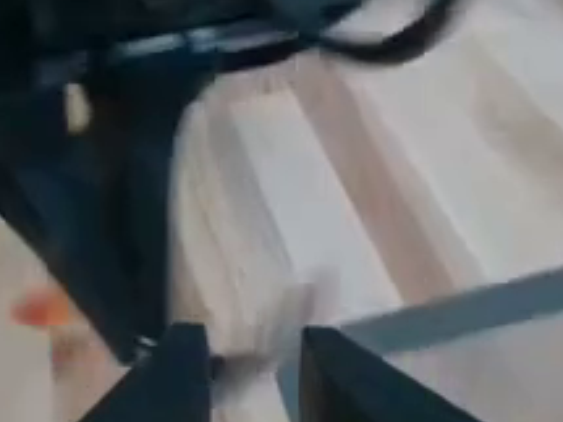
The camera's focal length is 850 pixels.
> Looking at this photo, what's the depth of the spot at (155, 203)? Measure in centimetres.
Around 21.9 centimetres
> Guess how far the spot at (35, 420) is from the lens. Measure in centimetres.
Around 39.0 centimetres
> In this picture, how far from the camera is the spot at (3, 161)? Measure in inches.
Around 8.0 inches
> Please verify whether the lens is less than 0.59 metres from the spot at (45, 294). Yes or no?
Yes
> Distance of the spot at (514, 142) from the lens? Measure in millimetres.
Around 510 millimetres
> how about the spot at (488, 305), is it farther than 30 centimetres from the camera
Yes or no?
Yes
